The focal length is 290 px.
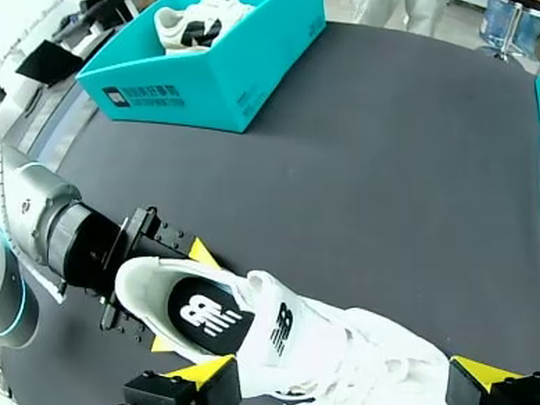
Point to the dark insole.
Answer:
[210, 319]

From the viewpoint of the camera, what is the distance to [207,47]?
0.502 meters

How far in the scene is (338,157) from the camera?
1.110 feet

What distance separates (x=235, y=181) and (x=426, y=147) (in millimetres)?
238

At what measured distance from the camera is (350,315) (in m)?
0.241

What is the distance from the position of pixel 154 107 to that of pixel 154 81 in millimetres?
73

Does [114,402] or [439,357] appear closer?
[439,357]

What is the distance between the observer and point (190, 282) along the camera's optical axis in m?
0.272

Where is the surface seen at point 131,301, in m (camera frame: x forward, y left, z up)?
(0.211, 0.118, -0.073)

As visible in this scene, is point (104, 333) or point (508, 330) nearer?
point (508, 330)

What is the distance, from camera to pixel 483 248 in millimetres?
240

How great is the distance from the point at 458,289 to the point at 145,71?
0.465m

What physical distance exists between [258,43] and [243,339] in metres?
0.350

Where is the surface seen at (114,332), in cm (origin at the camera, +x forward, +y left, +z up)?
(32.3, 21.9, -15.4)

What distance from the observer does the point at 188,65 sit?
0.314m

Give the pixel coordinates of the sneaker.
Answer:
(324, 359)

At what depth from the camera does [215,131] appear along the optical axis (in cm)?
41.9

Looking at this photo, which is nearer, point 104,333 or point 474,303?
point 474,303

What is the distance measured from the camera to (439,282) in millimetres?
241
